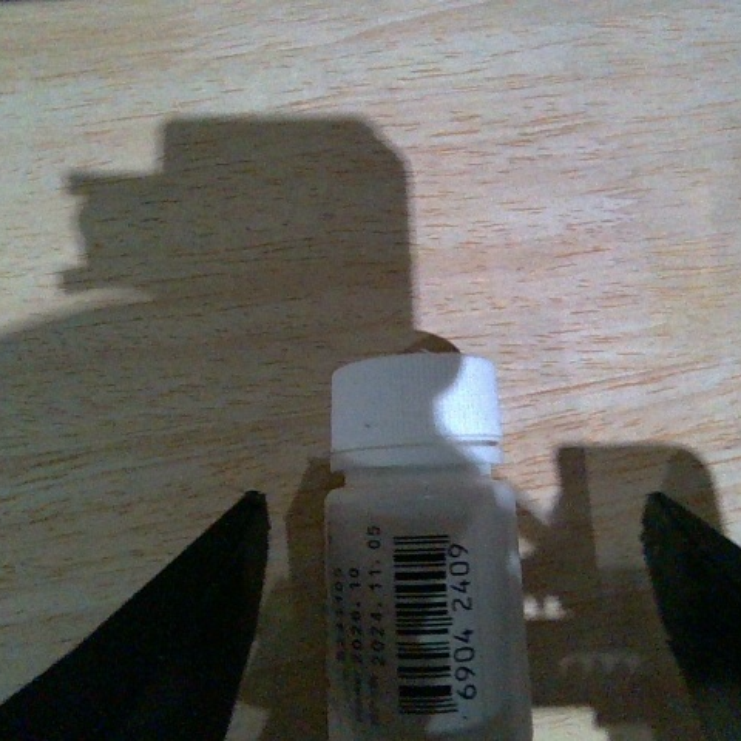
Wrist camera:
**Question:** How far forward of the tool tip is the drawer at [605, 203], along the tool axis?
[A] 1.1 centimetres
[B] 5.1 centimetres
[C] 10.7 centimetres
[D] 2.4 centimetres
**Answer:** B

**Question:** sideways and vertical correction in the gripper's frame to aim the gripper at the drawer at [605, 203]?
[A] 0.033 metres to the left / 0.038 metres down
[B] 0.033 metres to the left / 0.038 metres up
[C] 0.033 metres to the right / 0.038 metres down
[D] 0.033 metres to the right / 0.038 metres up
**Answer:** D

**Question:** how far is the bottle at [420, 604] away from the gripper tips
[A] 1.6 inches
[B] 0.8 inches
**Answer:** B

